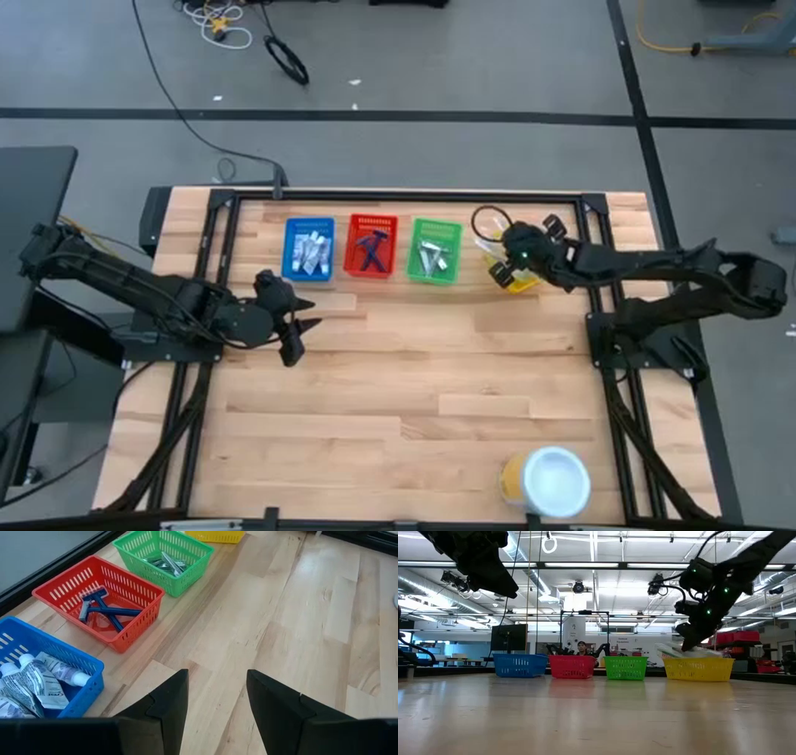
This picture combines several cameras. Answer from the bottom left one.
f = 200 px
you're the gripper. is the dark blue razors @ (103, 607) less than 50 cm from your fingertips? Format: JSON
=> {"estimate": true}
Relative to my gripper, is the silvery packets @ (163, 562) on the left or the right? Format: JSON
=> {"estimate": "left"}
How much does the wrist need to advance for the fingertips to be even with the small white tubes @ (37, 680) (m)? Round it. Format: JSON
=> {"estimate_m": 0.10}
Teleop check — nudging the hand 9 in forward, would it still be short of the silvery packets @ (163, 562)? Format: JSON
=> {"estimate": true}
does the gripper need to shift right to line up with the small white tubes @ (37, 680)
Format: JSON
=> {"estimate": false}
